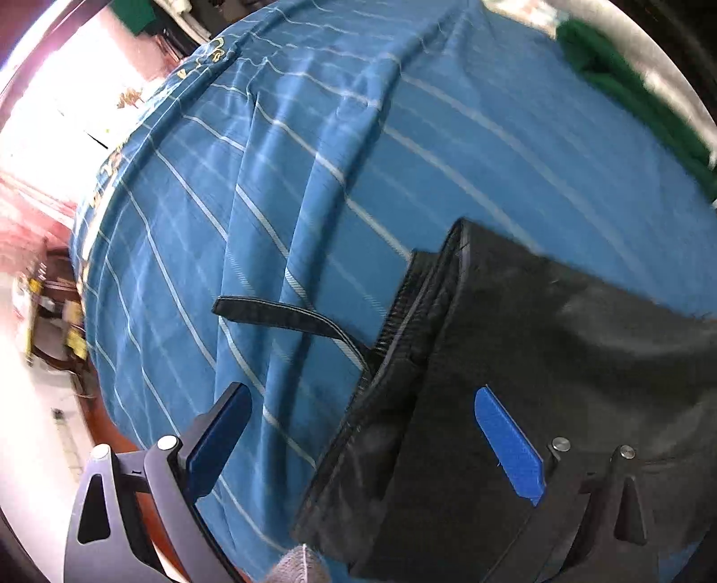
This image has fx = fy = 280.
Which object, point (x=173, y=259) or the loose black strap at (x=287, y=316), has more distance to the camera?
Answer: Point (x=173, y=259)
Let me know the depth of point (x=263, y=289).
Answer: 17.9 centimeters
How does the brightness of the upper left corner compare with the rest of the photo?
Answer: The upper left corner is much brighter and looks washed out.
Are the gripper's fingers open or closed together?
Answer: The gripper's fingers are open, with a wide gap between them.
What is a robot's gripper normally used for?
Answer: It is used to grasp, hold and move objects.
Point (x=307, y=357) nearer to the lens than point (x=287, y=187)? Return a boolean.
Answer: True
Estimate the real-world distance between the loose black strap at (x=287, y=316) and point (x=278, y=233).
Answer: 6.1 centimeters
